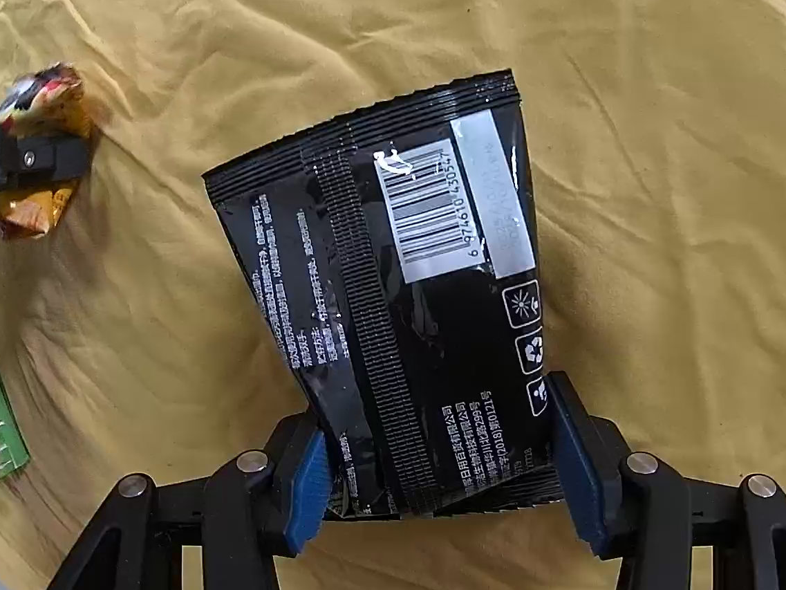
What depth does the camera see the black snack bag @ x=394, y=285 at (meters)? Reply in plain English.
The black snack bag @ x=394, y=285 appears at a camera distance of 0.088 m.
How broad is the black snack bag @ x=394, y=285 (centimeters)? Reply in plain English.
Edge to edge, the black snack bag @ x=394, y=285 spans 6.1 cm.
